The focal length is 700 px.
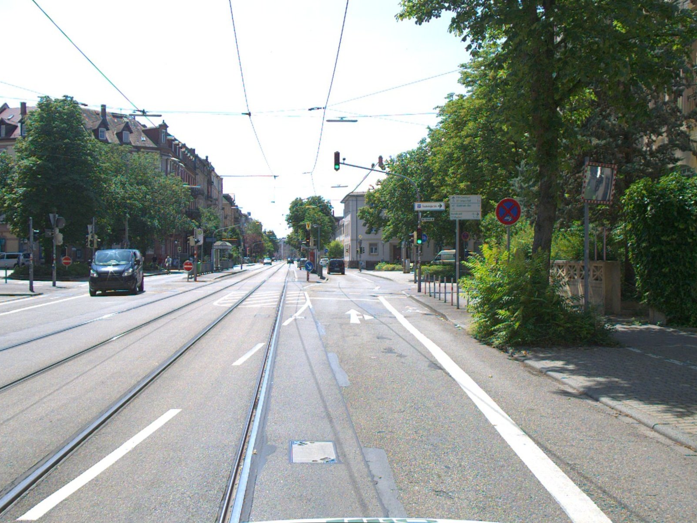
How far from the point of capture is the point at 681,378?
9443 mm

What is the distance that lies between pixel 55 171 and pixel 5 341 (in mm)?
46141

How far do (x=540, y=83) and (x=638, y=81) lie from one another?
6.10ft

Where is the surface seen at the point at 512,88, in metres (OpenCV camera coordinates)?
(3.77, -3.77, 16.13)

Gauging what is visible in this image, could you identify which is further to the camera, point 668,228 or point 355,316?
point 355,316

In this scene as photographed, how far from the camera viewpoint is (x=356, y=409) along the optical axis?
7.32m

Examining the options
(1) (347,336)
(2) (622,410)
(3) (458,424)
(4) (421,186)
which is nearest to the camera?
(3) (458,424)

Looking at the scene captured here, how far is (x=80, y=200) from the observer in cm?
5445

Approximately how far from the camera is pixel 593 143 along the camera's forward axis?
1771cm

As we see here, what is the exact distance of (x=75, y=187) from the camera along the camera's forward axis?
55744 millimetres

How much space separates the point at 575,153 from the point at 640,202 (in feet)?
6.44

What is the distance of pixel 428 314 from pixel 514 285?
294 inches

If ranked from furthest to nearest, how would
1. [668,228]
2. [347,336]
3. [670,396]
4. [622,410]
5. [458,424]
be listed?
[668,228], [347,336], [670,396], [622,410], [458,424]

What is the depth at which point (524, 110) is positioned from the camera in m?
13.9

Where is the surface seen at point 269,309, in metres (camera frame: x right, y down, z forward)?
(-2.35, 1.35, 20.86)

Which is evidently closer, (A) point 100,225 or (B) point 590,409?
(B) point 590,409

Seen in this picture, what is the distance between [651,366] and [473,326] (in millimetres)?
6147

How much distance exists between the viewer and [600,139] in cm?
1775

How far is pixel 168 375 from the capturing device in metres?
9.13

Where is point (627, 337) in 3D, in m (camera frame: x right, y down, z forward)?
(5.44, 1.41, 13.76)

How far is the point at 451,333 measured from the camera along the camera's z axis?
1579cm

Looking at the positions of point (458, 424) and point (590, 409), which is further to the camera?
point (590, 409)

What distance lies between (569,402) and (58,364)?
279 inches
